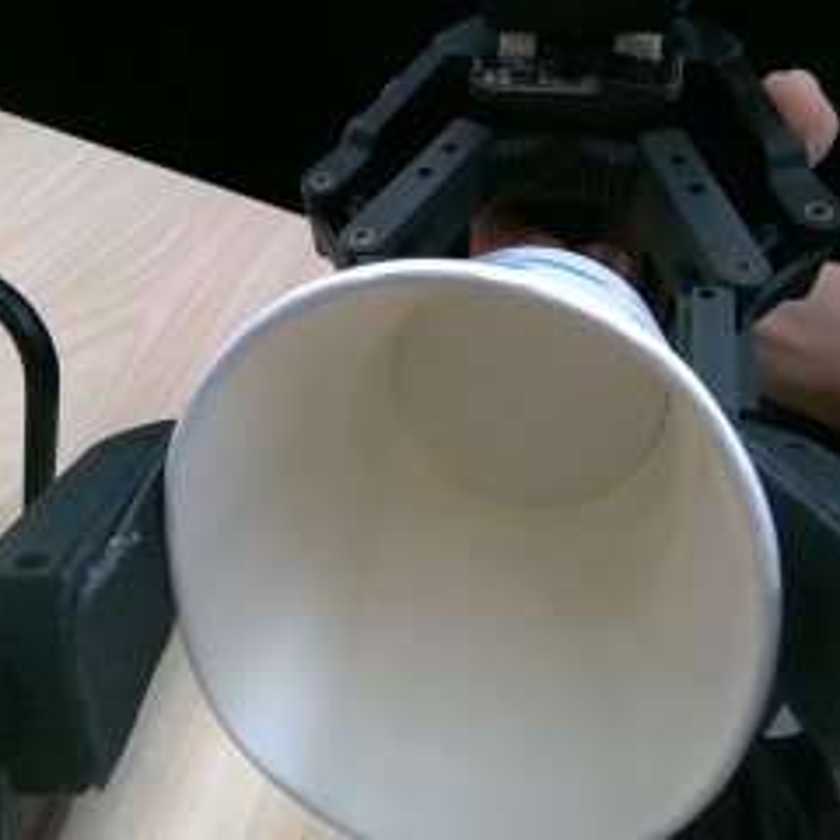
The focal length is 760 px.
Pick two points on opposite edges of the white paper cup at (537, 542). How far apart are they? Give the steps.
Actual span ≈ 5.9 cm
Edge pixels: (173, 550), (771, 538)
Span in the image = sqrt((771 - 173)^2 + (550 - 538)^2) = 598 px
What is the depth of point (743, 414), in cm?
12.6
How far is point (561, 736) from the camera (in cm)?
8.6
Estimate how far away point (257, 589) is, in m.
0.090
